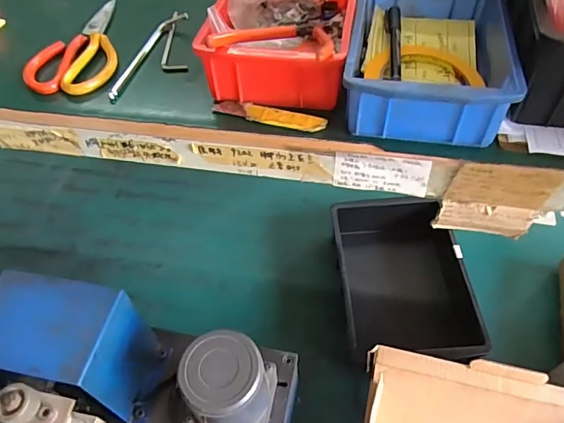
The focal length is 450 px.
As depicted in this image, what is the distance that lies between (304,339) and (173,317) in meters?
0.225

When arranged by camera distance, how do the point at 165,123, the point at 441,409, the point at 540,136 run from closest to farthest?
1. the point at 540,136
2. the point at 165,123
3. the point at 441,409

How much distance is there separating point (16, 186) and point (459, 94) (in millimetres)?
940

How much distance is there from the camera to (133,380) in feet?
1.635

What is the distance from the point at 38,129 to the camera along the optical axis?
0.456 metres

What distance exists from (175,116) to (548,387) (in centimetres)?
55.2

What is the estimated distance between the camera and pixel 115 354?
443 millimetres

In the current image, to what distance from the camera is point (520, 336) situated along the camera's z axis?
0.672 m

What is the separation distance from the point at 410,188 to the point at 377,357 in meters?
0.290

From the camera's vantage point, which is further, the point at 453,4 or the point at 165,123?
the point at 453,4

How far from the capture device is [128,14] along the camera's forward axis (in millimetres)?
549

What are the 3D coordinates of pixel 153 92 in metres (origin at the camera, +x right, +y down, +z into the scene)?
(-0.127, -0.118, 0.443)

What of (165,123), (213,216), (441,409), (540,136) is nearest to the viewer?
(540,136)

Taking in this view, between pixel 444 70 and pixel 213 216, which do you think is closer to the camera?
pixel 444 70

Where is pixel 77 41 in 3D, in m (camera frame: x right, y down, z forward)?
(-0.223, -0.185, 0.486)

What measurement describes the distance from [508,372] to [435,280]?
23.0cm

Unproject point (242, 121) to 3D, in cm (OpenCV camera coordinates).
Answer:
(-3.6, -8.2, 40.8)

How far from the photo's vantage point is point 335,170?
41.3 cm

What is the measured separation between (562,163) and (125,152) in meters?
0.399

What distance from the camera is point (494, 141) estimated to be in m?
0.372

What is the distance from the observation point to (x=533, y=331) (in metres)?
0.694

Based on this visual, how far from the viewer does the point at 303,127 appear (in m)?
0.391

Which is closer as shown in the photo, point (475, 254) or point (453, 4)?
point (453, 4)
